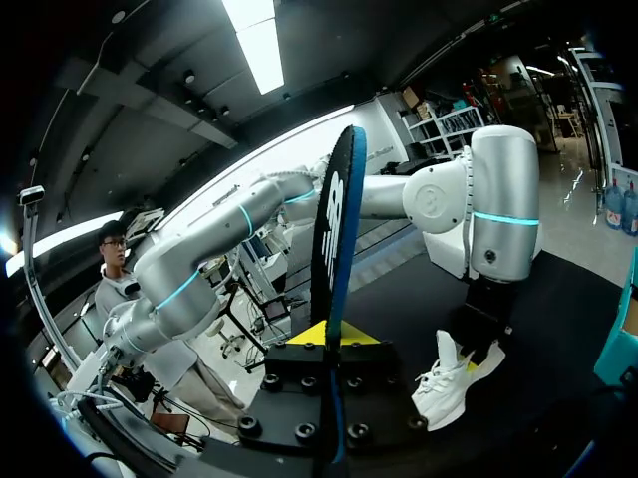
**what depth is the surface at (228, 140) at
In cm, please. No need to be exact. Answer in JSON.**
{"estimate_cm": 361}

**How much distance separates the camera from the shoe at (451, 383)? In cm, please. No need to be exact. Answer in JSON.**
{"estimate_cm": 26}

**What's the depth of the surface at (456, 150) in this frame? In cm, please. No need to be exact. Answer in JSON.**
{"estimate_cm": 339}

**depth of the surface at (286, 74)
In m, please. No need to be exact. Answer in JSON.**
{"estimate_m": 2.81}

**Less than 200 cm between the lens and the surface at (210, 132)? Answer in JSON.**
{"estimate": false}

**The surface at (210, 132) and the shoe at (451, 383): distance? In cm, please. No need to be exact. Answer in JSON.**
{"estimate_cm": 403}

